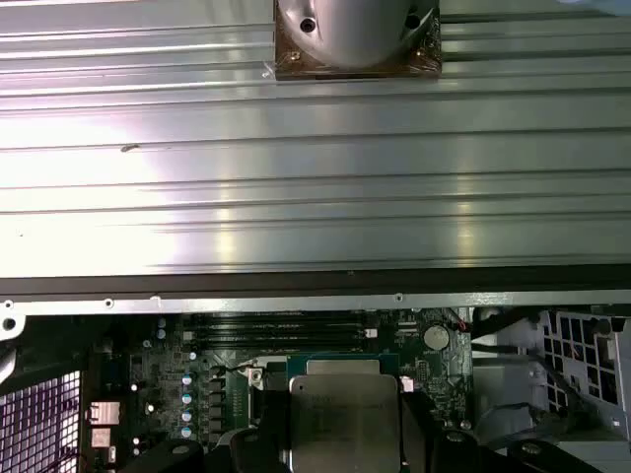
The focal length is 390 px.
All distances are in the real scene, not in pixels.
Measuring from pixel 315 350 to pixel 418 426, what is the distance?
0.688 ft

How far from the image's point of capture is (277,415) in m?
0.129

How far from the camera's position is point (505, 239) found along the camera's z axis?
0.361 meters

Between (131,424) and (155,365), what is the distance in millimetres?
51

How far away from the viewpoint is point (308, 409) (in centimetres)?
15.1

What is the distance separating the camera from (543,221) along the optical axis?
36.1 cm

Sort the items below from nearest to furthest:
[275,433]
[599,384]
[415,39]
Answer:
[275,433]
[599,384]
[415,39]

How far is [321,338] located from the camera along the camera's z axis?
32.4cm

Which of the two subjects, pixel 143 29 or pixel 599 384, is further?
pixel 143 29

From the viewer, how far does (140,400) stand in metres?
0.323

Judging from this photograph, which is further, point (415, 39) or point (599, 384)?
point (415, 39)

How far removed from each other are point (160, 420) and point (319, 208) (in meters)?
0.230

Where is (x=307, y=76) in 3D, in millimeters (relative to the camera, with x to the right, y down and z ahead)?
(-7, -161, 377)

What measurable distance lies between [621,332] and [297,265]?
0.808 feet

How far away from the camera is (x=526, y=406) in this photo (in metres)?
0.324

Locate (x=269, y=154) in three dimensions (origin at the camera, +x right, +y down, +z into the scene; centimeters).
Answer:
(-4.3, -8.5, 37.7)

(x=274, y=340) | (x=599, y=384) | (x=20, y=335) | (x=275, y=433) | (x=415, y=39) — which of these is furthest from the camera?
(x=415, y=39)

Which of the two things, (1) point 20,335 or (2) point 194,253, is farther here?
(2) point 194,253

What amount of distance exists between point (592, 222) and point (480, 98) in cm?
15.6

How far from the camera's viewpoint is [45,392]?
0.844 feet

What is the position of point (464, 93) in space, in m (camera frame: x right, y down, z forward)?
(0.146, -0.144, 0.375)

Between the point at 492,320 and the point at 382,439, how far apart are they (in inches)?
9.04

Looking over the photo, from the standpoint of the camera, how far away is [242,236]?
372 millimetres
